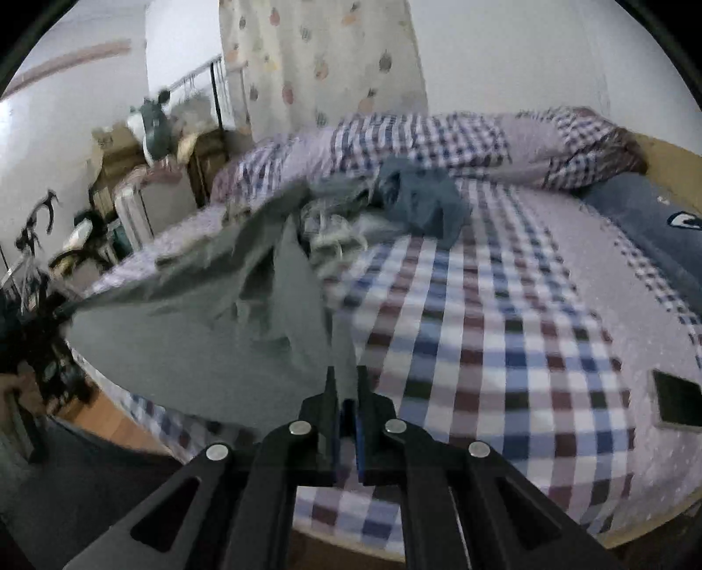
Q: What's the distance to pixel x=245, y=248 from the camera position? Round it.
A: approximately 43 cm
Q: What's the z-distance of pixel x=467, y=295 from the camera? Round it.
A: approximately 34 cm
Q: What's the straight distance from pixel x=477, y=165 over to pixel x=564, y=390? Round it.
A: approximately 81 cm
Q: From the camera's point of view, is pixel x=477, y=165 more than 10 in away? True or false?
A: true
